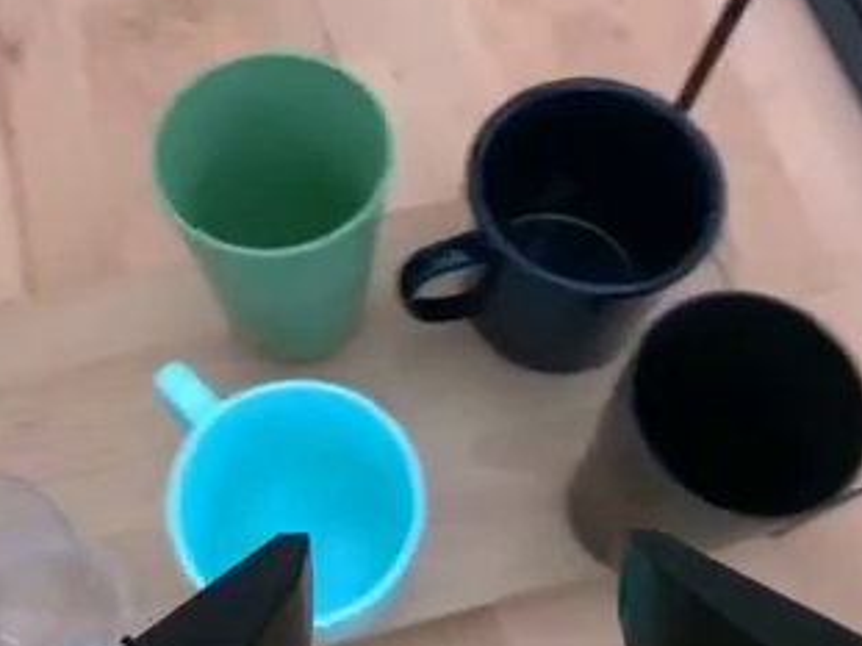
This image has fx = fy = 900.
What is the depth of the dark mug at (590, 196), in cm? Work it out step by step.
True span ~ 12.3 cm
Edges: (503, 353), (649, 92)
Span in the image = sqrt((649 - 503)**2 + (353 - 92)**2) = 299 px
Depth = focal length * true span / span in the image = 900 * 12.3 / 299 = 37.0 cm
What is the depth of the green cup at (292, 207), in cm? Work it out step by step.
True span ~ 8.3 cm
Edges: (156, 179), (378, 225)
Span in the image = sqrt((378 - 156)**2 + (225 - 179)**2) = 227 px
Depth = focal length * true span / span in the image = 900 * 8.3 / 227 = 32.9 cm
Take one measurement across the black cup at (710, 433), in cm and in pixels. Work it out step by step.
True span ~ 7.4 cm
Edges: (670, 312), (745, 536)
Span in the image = sqrt((745 - 670)**2 + (536 - 312)**2) = 236 px
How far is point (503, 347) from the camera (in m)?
0.41
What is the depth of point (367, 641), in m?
0.41
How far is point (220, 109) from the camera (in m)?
0.34
